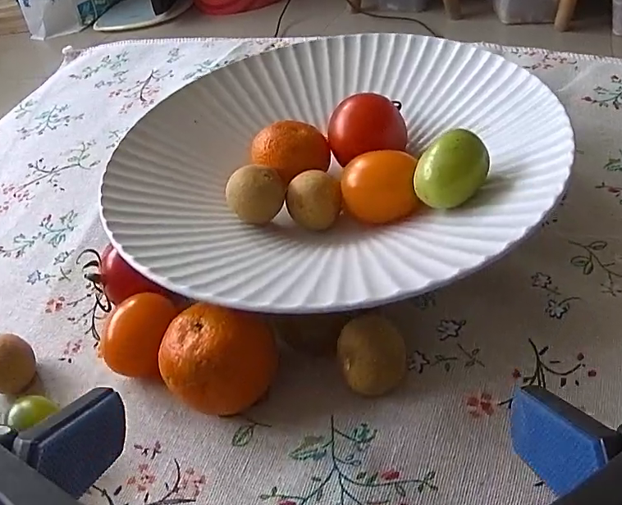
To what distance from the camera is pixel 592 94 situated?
32.7cm

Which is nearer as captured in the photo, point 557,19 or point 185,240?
point 185,240

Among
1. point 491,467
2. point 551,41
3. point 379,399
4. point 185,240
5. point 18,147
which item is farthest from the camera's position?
point 551,41

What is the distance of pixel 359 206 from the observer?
0.841ft

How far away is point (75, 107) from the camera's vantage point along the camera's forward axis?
1.402ft

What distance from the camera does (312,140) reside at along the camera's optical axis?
276 mm

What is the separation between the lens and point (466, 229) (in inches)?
8.77

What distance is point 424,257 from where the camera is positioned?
21.4 centimetres

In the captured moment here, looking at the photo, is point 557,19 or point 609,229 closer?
point 609,229

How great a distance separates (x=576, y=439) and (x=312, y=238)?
0.177 m

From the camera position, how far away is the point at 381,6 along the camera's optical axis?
122.4 cm

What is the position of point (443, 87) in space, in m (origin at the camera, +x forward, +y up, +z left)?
(0.307, 0.086, -0.069)

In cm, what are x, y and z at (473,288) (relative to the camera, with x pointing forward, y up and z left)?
(23.8, -1.5, -6.5)

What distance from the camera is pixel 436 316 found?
23.2cm

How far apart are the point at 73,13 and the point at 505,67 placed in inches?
58.92

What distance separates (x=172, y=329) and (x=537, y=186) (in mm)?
145

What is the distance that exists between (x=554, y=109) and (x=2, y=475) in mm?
251

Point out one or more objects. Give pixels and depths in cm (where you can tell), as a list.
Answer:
- white ribbed plate (192, 137): 30.4 cm
- longan (5, 362): 23.0 cm
- brown fruit (370, 354): 20.5 cm
- small green tomato (32, 411)
- mandarin (218, 358): 19.9 cm
